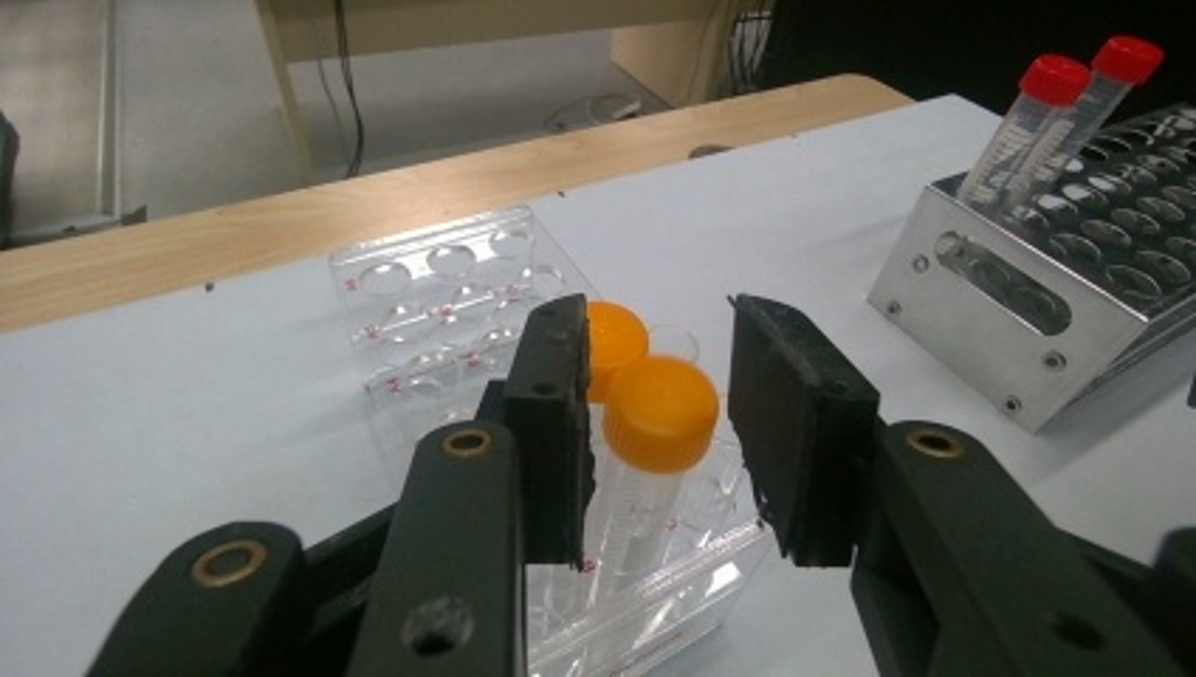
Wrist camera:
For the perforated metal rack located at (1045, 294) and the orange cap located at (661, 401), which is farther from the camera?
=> In terms of distance to the camera, between the perforated metal rack located at (1045, 294) and the orange cap located at (661, 401) the larger belongs to the perforated metal rack.
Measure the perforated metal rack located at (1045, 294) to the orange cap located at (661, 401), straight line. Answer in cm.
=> The distance from the perforated metal rack located at (1045, 294) to the orange cap located at (661, 401) is 23.5 cm.
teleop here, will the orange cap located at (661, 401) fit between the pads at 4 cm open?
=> yep
